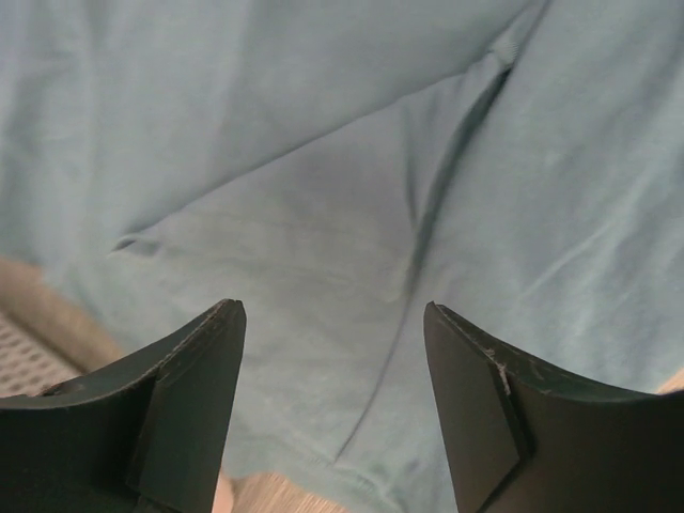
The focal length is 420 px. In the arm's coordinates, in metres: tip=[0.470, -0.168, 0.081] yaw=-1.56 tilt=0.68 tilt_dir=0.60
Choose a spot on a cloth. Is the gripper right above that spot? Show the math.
Cloth: at (338, 166)
Going straight down, the gripper lands at: (386, 259)
Error right in the picture ≈ -0.025 m
Error up in the picture ≈ 0.043 m
Picture right, in the arm's axes = (cos(yaw), sin(yaw)) = (cos(-1.56), sin(-1.56)) = (0.011, -1.000)
Picture up, in the arm's axes = (-sin(yaw), cos(yaw)) = (1.000, 0.011)
Move = error right · picture right + error up · picture up = -0.025 · (0.011, -1.000) + 0.043 · (1.000, 0.011) = (0.043, 0.025) m
Goal = tip + move = (0.470, -0.168) + (0.043, 0.025) = (0.513, -0.143) m
Distance to move = √(0.043² + 0.025²) = 0.050 m
Lined up (within 0.02 m)? 0.050 ≥ 0.02, so no
